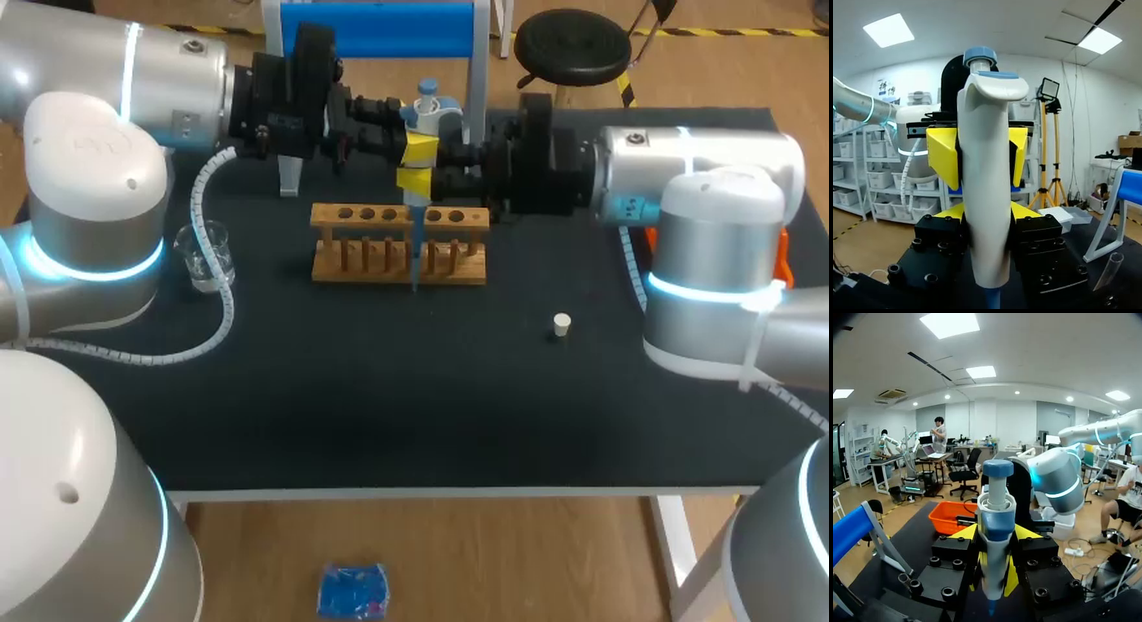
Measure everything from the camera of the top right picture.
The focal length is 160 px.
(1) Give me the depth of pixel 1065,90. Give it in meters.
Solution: Looks like 2.36 m.
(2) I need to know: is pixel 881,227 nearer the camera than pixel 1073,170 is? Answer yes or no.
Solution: Yes
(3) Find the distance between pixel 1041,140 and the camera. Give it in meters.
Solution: 1.76 m or so.
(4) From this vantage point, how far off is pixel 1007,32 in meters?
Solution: Depth: 1.68 m.
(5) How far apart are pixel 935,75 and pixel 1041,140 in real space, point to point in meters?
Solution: They're about 1.91 m apart.
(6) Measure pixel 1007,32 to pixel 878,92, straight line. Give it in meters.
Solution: 2.36 m or so.
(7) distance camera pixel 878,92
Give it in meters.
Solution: That's 2.17 m.
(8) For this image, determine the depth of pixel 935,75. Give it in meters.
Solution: It's 2.22 m away.
